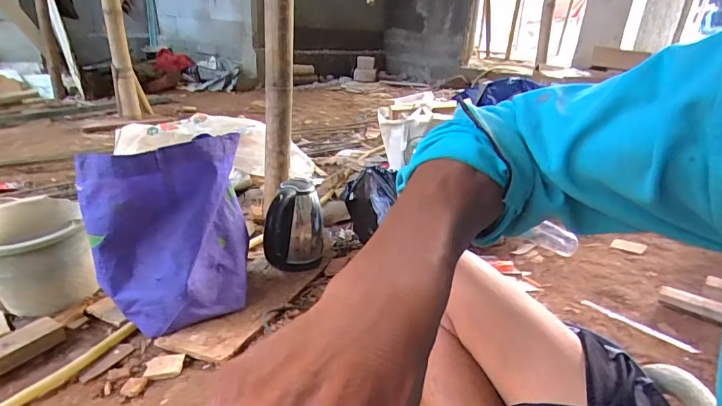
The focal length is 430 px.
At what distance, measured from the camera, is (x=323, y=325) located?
18.7 cm

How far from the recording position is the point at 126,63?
249.3 cm

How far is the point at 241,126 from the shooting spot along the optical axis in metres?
1.79

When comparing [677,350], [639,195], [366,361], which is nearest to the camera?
[366,361]

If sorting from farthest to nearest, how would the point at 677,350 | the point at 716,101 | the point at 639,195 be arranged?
the point at 677,350, the point at 639,195, the point at 716,101

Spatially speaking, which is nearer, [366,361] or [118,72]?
[366,361]

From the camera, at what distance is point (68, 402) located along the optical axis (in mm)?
707

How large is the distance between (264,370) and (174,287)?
757 millimetres

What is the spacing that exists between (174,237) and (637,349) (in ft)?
2.96

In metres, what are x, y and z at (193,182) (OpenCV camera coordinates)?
(-0.336, -0.042, 0.857)

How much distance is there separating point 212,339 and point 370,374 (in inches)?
30.10

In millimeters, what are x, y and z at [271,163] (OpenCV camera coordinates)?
(-295, -129, 1403)

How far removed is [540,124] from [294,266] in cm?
88.4

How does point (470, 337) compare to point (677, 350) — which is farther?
point (677, 350)

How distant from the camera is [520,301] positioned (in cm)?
49.1

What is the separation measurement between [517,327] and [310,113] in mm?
2554

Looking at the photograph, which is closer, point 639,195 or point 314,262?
point 639,195

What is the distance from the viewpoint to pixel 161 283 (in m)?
0.84

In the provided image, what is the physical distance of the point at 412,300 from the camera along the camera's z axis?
0.20 meters

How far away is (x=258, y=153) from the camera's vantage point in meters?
1.71

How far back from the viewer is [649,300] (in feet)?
3.09

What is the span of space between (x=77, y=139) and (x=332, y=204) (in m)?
1.64

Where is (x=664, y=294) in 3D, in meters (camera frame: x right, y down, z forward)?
(0.646, 0.195, 0.907)
